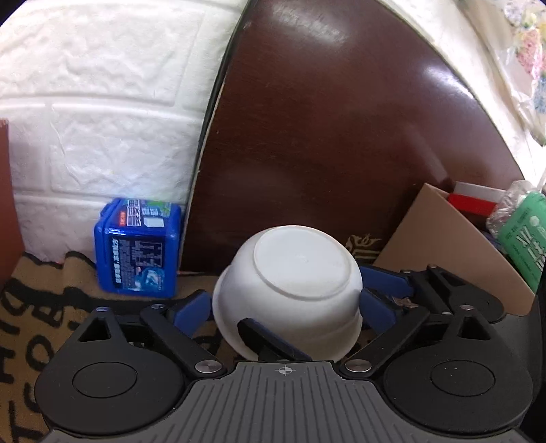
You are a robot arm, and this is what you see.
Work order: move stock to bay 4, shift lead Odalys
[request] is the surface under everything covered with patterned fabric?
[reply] yes, it is
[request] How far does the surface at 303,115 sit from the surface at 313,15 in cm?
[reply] 7.4 centimeters
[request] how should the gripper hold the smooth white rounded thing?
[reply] Grip it evenly on both sides with moderate force so it doesn't slip or crack.
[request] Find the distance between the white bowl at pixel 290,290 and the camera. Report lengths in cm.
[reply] 12.8 centimeters
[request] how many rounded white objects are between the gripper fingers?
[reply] just one
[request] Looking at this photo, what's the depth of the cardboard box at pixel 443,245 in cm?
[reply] 21.0 centimeters
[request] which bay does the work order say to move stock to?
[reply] The work order says bay 4.
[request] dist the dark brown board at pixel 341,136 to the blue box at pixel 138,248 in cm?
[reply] 16.4 centimeters
